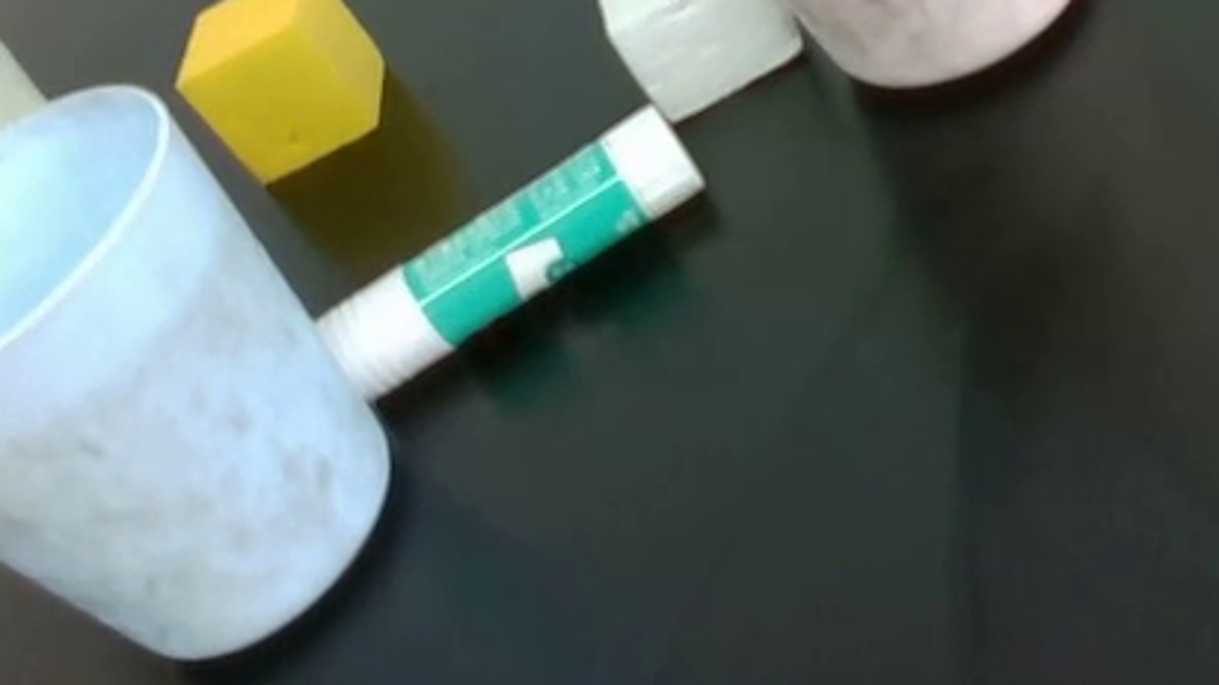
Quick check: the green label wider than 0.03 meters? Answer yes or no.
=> no
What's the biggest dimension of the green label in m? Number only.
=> 0.045
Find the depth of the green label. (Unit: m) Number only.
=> 0.335
